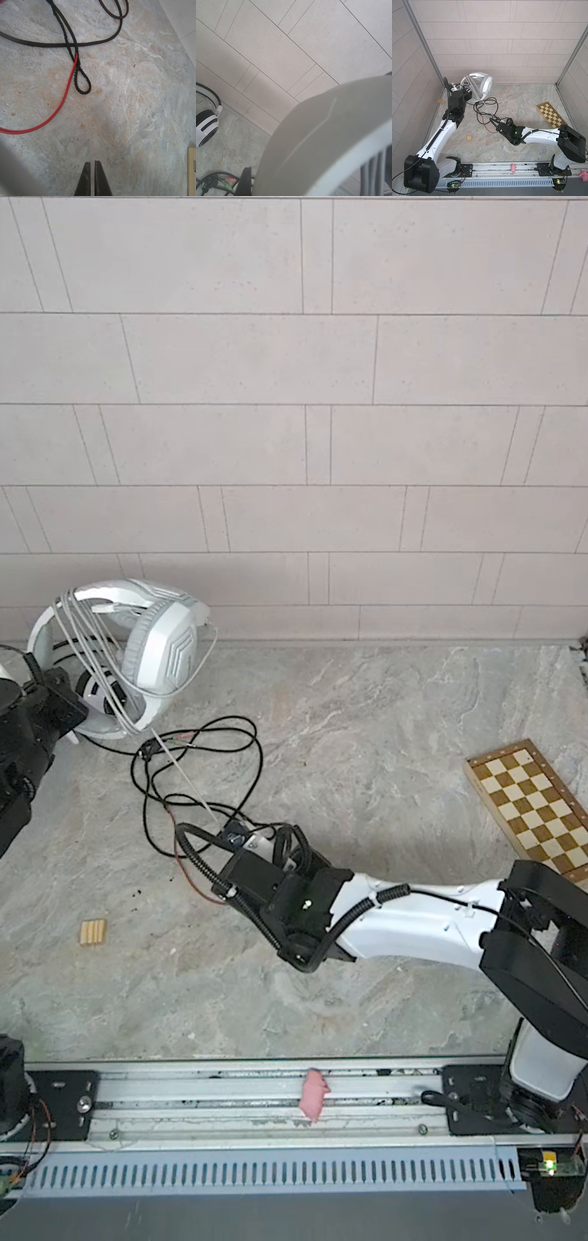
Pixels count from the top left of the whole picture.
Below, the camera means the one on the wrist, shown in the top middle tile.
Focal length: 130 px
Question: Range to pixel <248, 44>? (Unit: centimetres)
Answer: about 39.7 cm

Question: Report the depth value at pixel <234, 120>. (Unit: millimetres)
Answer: about 471 mm

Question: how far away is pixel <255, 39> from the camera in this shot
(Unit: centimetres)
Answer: about 39.3 cm

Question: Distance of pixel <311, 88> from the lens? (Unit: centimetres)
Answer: about 49.8 cm

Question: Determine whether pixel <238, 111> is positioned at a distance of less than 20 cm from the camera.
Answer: no

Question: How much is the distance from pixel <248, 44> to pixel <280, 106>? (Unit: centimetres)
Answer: about 25.0 cm

